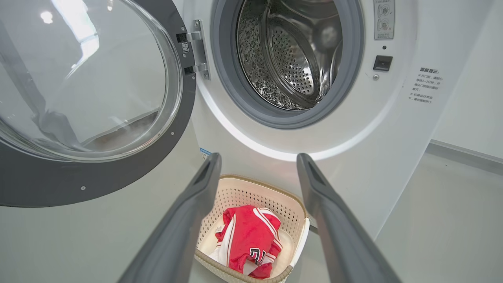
### What's the actual width across the small printed notice located at x=428, y=81? Give it in centimeters. Roughly is fine.
3

